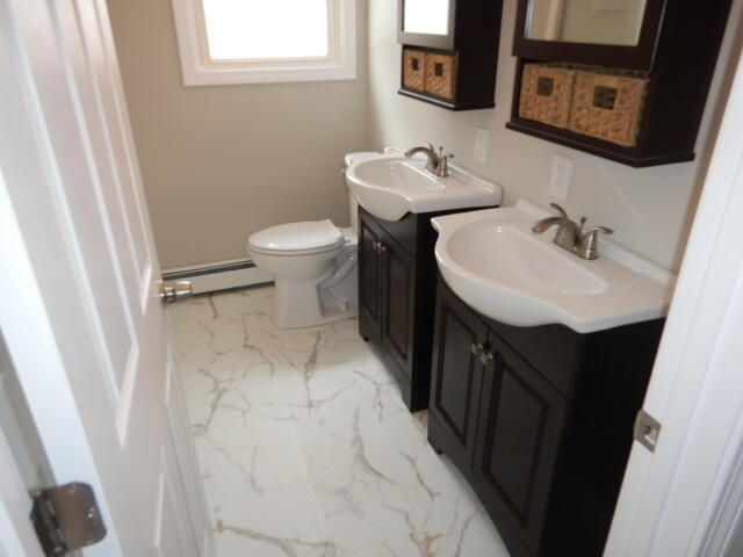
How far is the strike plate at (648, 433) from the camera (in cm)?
76.3
